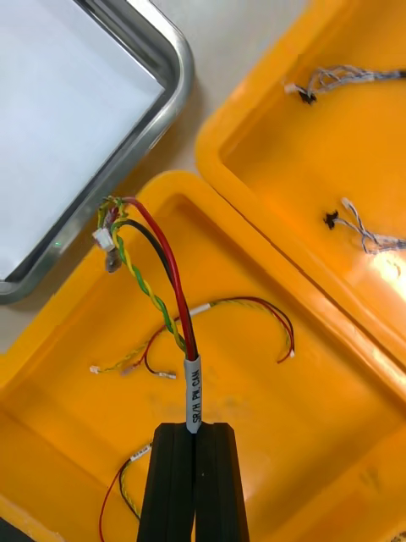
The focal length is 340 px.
[INFO] nearer the camera, point 342,236 or point 275,283: point 275,283
[INFO] lens-to-point 347,418 distance (centimeters): 32.4
[INFO] further back: point 60,86 or point 65,405: point 65,405
